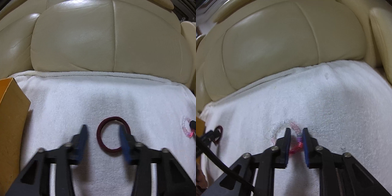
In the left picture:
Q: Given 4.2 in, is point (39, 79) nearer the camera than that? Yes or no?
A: No
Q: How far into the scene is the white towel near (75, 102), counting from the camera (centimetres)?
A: Depth: 15.7 cm.
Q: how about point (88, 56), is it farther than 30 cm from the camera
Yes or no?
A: No
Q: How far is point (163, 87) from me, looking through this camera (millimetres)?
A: Looks like 215 mm.
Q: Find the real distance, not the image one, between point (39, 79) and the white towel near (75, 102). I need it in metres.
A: Best guess: 0.131 m.
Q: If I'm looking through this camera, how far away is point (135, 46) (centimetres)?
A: Its depth is about 19.0 cm.
